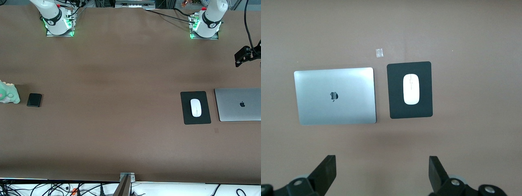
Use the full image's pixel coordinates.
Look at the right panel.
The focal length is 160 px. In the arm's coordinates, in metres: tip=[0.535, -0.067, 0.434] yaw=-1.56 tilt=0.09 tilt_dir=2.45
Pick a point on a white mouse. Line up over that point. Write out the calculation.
White mouse: at (411, 89)
Where the gripper would land: (396, 98)
Error right in the picture ≈ 0.057 m
Error up in the picture ≈ 0.031 m
Picture right, in the arm's axes = (cos(yaw), sin(yaw)) = (cos(-1.56), sin(-1.56)) = (0.011, -1.000)
Picture up, in the arm's axes = (-sin(yaw), cos(yaw)) = (1.000, 0.011)
Move = error right × picture right + error up × picture up = 0.057 × (0.011, -1.000) + 0.031 × (1.000, 0.011) = (0.032, -0.057) m
New position = tip + move = (0.535, -0.067) + (0.032, -0.057) = (0.567, -0.124) m
Distance to move = √(0.032² + (-0.057)²) = 0.065 m
Lined up already (within 0.02 m)? 0.065 ≥ 0.02, so no
